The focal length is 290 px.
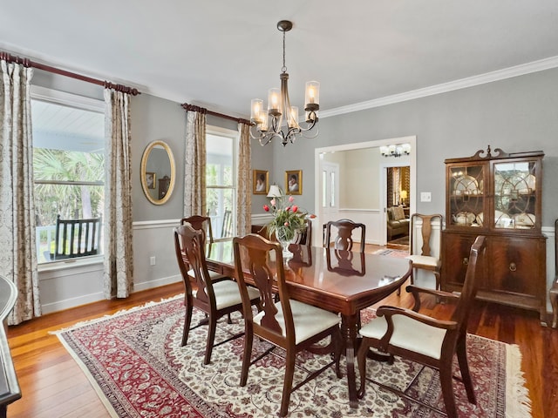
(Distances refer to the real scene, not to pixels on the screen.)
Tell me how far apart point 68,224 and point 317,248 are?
2.83 m

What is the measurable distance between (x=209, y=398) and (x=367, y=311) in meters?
1.94

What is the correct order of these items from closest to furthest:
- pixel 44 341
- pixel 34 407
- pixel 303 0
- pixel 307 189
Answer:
pixel 34 407 < pixel 303 0 < pixel 44 341 < pixel 307 189

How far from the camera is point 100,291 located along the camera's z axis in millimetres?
3449

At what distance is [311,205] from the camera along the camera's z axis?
5090 mm

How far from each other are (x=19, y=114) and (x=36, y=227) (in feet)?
3.73

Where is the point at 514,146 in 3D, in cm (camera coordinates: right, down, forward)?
(265, -70, 323)

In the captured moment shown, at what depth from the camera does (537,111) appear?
311 centimetres

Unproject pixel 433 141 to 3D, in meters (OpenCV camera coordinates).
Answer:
(2.03, -0.89, 3.78)

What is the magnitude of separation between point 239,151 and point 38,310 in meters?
3.35

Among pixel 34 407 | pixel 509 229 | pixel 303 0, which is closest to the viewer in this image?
pixel 34 407

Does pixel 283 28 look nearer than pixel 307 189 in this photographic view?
Yes

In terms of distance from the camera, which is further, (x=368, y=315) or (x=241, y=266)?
(x=368, y=315)

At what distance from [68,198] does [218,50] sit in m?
2.35

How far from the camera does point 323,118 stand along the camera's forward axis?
16.0 ft

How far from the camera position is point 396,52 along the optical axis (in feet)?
9.33

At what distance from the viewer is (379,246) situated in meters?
7.15

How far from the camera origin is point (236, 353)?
2.26 metres

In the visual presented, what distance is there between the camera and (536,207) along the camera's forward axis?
2904mm

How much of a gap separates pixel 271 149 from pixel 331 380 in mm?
4415

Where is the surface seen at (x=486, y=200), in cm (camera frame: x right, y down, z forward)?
(228, -9, 317)

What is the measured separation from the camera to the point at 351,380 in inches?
66.9
